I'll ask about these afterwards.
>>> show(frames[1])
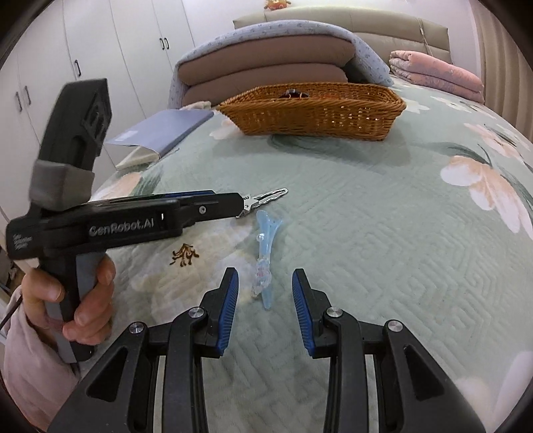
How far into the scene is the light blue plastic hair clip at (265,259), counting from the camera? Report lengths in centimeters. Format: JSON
{"estimate_cm": 14.2}

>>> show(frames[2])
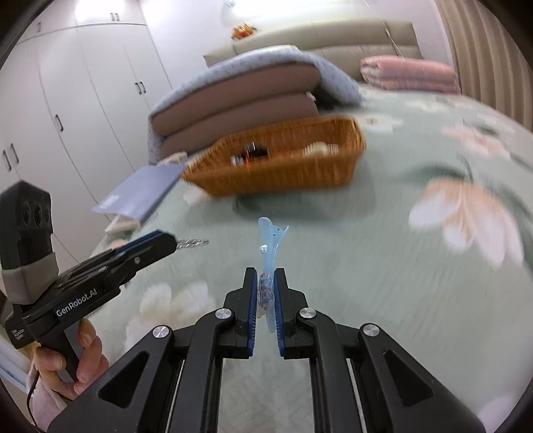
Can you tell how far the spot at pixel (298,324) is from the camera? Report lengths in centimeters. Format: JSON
{"estimate_cm": 7.7}

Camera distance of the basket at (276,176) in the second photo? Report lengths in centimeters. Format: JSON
{"estimate_cm": 26.7}

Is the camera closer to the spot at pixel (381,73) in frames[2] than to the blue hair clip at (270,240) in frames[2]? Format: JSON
{"estimate": false}

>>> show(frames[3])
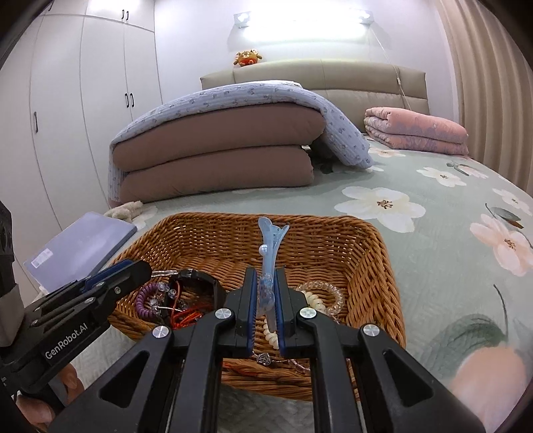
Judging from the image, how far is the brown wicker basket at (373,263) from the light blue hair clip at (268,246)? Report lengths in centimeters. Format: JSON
{"estimate_cm": 9.8}

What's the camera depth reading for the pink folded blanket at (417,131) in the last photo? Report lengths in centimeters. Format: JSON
{"estimate_cm": 77.8}

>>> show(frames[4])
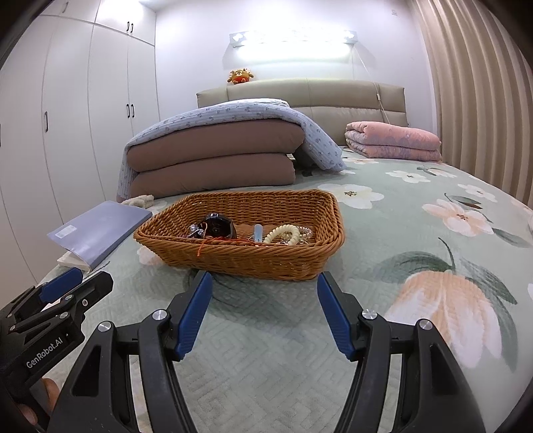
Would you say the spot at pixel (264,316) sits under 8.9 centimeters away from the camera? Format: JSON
{"estimate": false}

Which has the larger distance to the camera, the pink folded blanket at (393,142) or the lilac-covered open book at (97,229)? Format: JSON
{"estimate": "pink folded blanket"}

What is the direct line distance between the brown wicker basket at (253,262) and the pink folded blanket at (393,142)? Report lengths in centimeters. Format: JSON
{"estimate_cm": 120.3}

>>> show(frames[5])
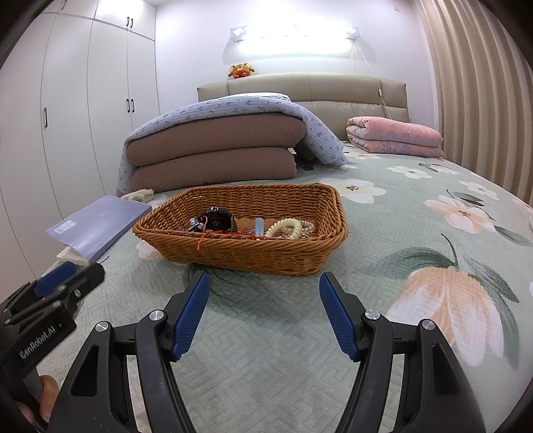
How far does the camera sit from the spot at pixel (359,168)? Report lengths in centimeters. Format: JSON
{"estimate_cm": 69.3}

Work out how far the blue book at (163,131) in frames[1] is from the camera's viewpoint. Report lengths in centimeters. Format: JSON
{"estimate_cm": 40.7}

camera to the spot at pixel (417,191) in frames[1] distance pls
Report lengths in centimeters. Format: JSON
{"estimate_cm": 16.3}

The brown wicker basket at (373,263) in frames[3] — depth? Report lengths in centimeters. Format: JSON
{"estimate_cm": 16.1}

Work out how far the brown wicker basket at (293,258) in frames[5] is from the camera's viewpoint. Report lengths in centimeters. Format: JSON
{"estimate_cm": 21.1}

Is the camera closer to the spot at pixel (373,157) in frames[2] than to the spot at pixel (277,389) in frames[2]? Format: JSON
{"estimate": false}

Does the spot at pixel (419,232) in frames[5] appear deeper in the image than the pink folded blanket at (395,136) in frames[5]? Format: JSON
{"estimate": false}

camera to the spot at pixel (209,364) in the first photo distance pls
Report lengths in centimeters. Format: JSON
{"estimate_cm": 9.9}

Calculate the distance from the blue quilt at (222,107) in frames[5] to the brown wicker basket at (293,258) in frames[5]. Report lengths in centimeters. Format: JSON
{"estimate_cm": 55.3}

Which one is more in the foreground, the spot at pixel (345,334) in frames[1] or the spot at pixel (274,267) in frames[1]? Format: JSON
{"estimate": "spot at pixel (345,334) in frames[1]"}

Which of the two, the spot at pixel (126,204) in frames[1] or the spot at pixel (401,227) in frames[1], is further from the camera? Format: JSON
{"estimate": "spot at pixel (401,227) in frames[1]"}

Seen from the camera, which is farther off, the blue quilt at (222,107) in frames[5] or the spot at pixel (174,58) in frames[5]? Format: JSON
{"estimate": "spot at pixel (174,58) in frames[5]"}

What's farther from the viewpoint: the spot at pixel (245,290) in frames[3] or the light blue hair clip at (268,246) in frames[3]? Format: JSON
{"estimate": "light blue hair clip at (268,246) in frames[3]"}

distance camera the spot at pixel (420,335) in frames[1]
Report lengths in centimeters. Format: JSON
{"estimate_cm": 8.2}

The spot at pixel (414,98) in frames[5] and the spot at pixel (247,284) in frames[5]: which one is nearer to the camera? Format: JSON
{"estimate": "spot at pixel (247,284) in frames[5]"}

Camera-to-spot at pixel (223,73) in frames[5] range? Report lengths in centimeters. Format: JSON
{"estimate_cm": 150.9}

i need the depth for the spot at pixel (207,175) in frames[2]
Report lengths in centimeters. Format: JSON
{"estimate_cm": 28.2}

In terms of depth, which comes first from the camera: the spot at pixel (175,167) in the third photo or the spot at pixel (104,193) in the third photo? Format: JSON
{"estimate": "spot at pixel (175,167) in the third photo"}

